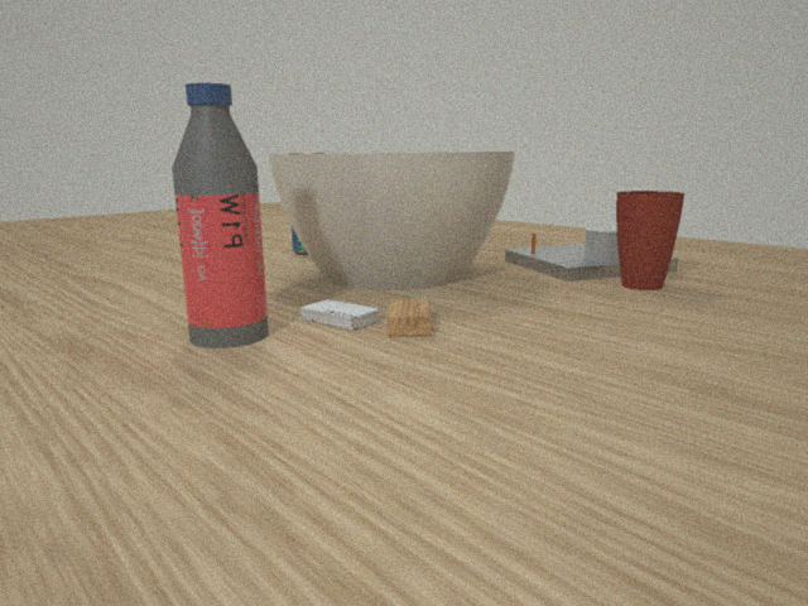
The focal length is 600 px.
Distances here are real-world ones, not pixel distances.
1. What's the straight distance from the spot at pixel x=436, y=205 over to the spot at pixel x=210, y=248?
22 centimeters.
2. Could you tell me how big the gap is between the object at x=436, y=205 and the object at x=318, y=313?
7 centimeters.
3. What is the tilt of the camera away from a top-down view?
76 degrees.
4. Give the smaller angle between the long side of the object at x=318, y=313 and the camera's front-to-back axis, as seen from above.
53 degrees.
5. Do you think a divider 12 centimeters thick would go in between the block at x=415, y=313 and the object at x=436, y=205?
No.
